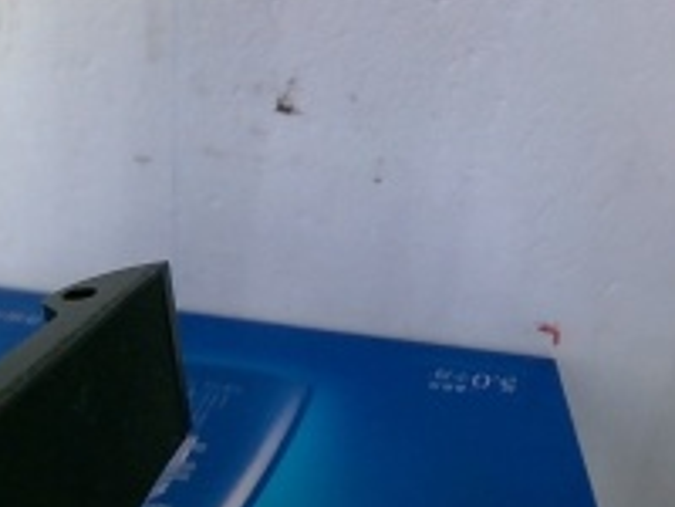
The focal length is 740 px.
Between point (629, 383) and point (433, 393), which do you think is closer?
point (433, 393)

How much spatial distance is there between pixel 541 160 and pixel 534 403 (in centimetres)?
9.1

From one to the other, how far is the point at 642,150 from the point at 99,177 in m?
0.21

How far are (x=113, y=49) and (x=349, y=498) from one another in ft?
0.59

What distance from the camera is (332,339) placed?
29.5 cm

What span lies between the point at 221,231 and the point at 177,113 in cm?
4.7

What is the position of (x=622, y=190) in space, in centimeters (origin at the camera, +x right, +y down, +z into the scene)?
(11.0, -2.4, 27.0)

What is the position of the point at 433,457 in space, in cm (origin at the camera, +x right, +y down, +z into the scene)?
(3.0, 6.3, 22.3)

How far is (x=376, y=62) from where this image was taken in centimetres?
26.9

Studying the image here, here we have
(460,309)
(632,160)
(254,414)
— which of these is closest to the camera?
(254,414)

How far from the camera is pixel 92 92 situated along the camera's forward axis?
0.940 ft

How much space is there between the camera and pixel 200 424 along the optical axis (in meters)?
0.23

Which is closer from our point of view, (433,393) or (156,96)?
(433,393)

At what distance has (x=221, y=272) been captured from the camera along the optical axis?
11.86 inches

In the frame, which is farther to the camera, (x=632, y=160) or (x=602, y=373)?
(x=602, y=373)

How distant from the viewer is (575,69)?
0.850ft

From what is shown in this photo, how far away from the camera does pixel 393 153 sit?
27.8 centimetres

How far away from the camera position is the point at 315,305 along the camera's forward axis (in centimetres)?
30.0

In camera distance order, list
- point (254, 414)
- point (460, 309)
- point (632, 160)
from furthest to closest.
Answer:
point (460, 309), point (632, 160), point (254, 414)

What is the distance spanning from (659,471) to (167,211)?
23.5cm

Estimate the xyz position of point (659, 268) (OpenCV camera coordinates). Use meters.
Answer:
(0.129, 0.006, 0.277)

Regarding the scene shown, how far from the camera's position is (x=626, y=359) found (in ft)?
0.95

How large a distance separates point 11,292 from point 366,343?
0.450 feet
